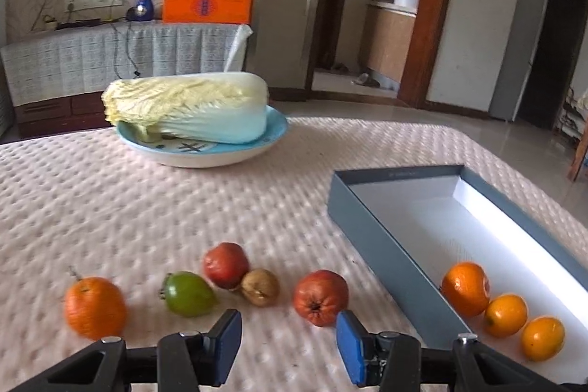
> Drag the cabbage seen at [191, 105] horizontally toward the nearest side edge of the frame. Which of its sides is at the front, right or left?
left
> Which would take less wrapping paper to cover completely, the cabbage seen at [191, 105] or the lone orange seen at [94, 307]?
the lone orange
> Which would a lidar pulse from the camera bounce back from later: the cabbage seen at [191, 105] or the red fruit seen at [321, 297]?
the cabbage
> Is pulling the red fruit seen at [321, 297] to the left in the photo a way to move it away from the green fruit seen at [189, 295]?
no
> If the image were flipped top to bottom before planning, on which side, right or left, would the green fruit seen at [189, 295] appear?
left
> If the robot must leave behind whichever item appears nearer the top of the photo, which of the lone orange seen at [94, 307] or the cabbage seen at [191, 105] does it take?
the lone orange
